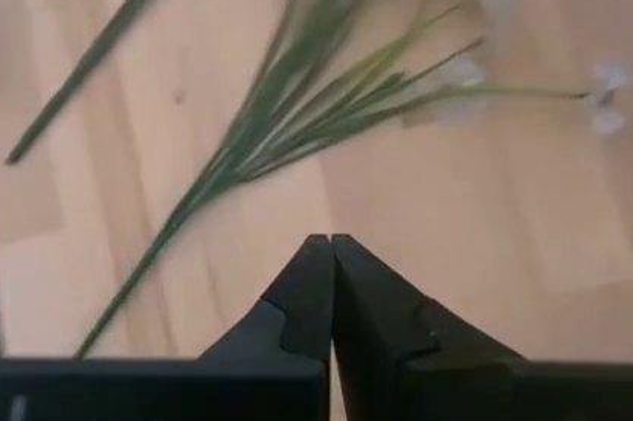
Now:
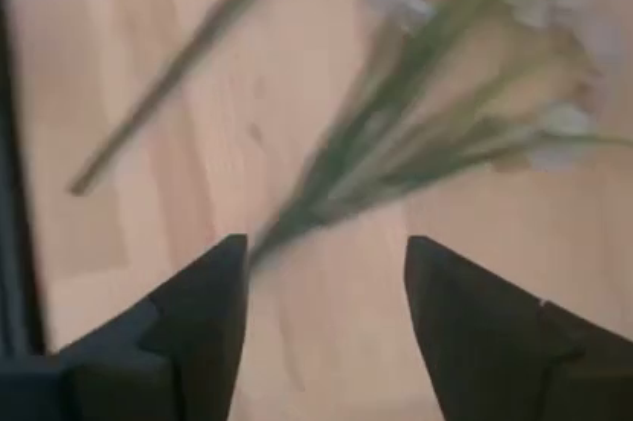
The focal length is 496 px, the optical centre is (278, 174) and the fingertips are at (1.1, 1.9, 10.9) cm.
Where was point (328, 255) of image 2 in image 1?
[251, 207]
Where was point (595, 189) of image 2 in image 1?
[494, 137]
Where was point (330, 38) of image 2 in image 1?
[246, 5]
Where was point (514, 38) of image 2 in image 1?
[417, 0]
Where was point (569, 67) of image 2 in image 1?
[468, 23]
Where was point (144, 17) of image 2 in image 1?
out of view
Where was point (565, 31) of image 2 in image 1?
out of view
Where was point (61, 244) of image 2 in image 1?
[0, 213]
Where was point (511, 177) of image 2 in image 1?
[419, 130]
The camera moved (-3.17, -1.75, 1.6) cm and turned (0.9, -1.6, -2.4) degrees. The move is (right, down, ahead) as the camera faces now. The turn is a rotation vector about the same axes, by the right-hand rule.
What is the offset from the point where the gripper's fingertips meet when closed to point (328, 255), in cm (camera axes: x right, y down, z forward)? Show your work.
In image 1: (251, 207)
Lens distortion: small
Without the rotation = (251, 207) rotated by (-0.9, 1.6, 2.4) degrees = (263, 214)
Shift in x = 263 - 328 = -65 px
Pixels from centre = 263 - 278 = -15 px
Depth = (focal length * move right - pixels from centre * move ahead) / shift = (496 * (-3.17) - (-15) * 1.6) / (-65) = (-1572.32 - (-24)) / (-65) = -1548.32 / (-65) = 23.8 cm
Right of the camera = (x - centre x) * depth / focal length = (328 - 278) * 23.8 / 496 = 2.4 cm
Down from the camera = (y - centre y) * depth / focal length = (255 - 174) * 23.8 / 496 = 3.9 cm
From the fingertips = (right, down, depth) - fingertips = (2.4, 3.9, 23.8) - (1.1, 1.9, 10.9) = (1.3, 2.0, 12.9) cm
Between the fingers? no
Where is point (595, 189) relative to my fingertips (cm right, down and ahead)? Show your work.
In image 1: (494, 137)
Lens distortion: small
Without the rotation = (494, 137) rotated by (-0.9, 1.6, 2.4) degrees = (512, 154)
Shift in x = 512 - 595 = -83 px
Pixels from centre = 512 - 278 = 234 px
Depth = (focal length * move right - pixels from centre * move ahead) / shift = (496 * (-3.17) - 234 * 1.6) / (-83) = (-1572.32 - 374.4) / (-83) = -1946.72 / (-83) = 23.5 cm
Right of the camera = (x - centre x) * depth / focal length = (595 - 278) * 23.5 / 496 = 15.0 cm
Down from the camera = (y - centre y) * depth / focal length = (189 - 174) * 23.5 / 496 = 0.7 cm
From the fingertips = (right, down, depth) - fingertips = (15.0, 0.7, 23.5) - (1.1, 1.9, 10.9) = (13.9, -1.2, 12.6) cm
Between the fingers? no
